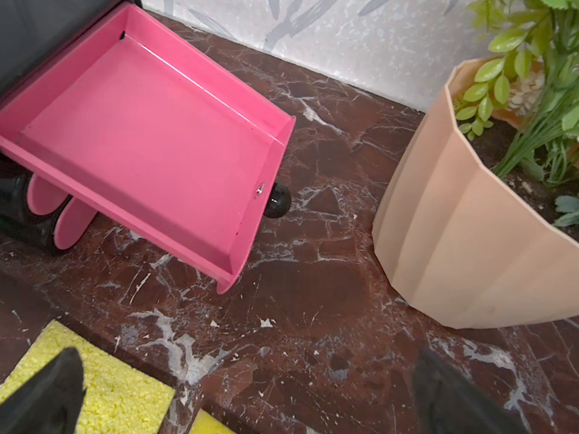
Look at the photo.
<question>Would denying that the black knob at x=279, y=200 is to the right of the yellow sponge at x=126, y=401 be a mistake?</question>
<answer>yes</answer>
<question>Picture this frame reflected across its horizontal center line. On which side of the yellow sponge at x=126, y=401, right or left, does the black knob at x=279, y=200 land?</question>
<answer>right</answer>
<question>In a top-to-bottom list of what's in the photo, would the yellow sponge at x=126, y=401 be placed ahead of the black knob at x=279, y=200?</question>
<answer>no</answer>
